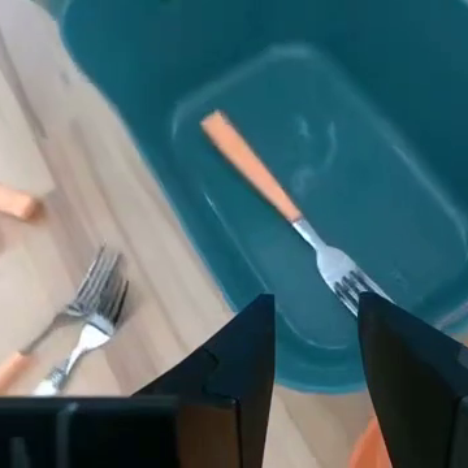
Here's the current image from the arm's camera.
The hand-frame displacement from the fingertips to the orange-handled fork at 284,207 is 8 mm to the left, 32 mm down and 195 mm forward.
